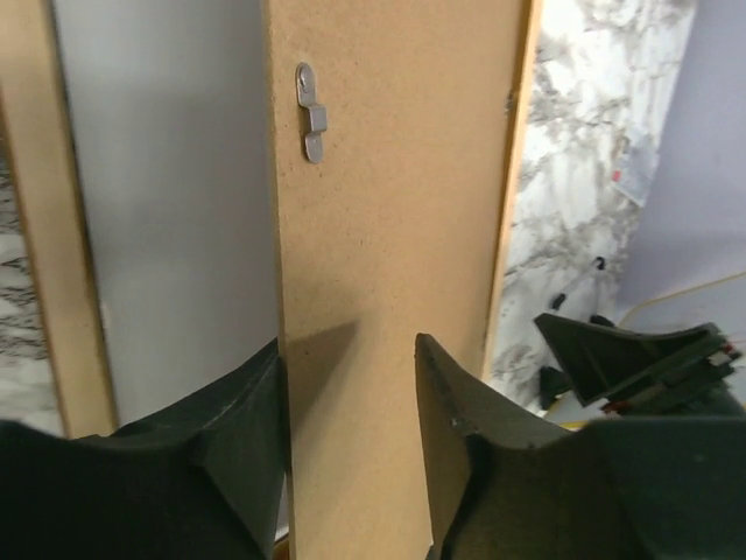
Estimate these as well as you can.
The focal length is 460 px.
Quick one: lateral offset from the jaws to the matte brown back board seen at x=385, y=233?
right 1.0 cm
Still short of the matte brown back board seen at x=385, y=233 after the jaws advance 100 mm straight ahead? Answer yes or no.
no
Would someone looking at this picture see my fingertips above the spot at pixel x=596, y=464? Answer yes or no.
yes
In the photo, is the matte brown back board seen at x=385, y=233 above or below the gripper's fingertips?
above
